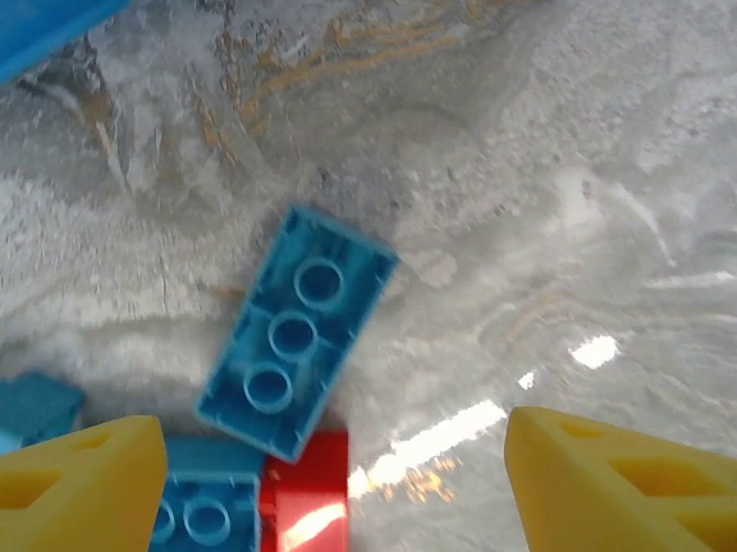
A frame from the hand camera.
[request] A tray lid slides in from the camera's right side. Which is hidden first: the light blue lego at (311, 300) or the light-blue plastic brick at (24, 412)?
[reply] the light blue lego
[request] After swapping the light-blue plastic brick at (24, 412) with the light blue lego at (311, 300), is the light-blue plastic brick at (24, 412) on the right or left side of the light blue lego at (311, 300), as seen by the camera?
[reply] right
[request] If y coordinates were measured upward from the bottom edge of the photo, which of the light blue lego at (311, 300) or the light-blue plastic brick at (24, 412) would have the larger y?
[reply] the light blue lego
